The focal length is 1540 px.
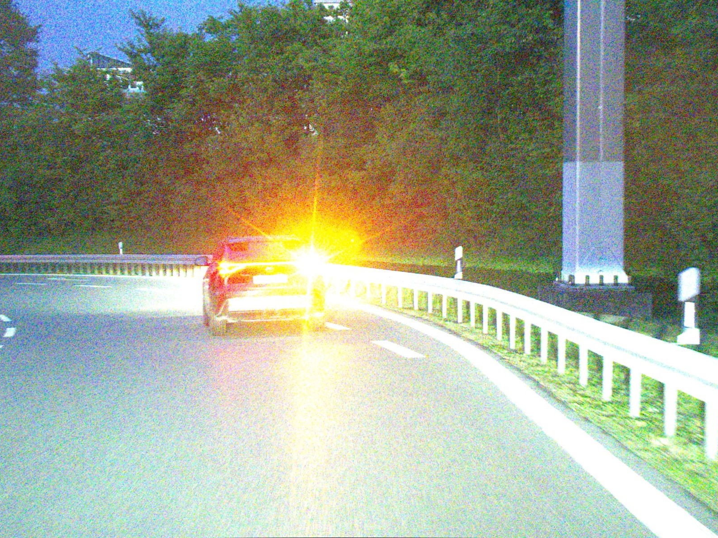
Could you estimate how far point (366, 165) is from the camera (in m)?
46.3

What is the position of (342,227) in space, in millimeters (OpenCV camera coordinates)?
(-531, -1308, 48844)

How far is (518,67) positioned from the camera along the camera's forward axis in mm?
36853

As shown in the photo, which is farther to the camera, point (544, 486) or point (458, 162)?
point (458, 162)

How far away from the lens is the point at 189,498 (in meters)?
9.07

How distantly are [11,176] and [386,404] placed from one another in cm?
5800

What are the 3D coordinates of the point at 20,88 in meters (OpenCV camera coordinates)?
(-16.35, -8.67, 74.03)

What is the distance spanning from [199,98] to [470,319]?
31718 mm

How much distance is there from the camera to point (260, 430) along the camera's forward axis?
12.5 meters

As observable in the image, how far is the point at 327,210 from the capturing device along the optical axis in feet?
162

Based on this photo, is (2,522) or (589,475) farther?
(589,475)

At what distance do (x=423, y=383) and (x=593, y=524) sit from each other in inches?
315

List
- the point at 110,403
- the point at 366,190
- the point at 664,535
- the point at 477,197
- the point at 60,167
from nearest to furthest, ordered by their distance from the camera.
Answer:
the point at 664,535 < the point at 110,403 < the point at 477,197 < the point at 366,190 < the point at 60,167

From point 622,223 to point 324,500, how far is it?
16.1 meters

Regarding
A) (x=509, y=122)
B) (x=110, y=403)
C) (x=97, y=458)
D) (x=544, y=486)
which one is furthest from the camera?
(x=509, y=122)

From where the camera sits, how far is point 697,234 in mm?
24621

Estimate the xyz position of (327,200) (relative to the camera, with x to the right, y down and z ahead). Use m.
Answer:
(-1.02, -2.21, 49.67)

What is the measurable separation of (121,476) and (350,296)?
25332mm

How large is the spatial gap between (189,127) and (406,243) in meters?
19.1

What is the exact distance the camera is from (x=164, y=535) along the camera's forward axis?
25.9 feet

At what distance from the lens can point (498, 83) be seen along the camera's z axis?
1433 inches

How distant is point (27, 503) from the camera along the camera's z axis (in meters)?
9.00

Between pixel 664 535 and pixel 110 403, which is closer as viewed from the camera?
pixel 664 535
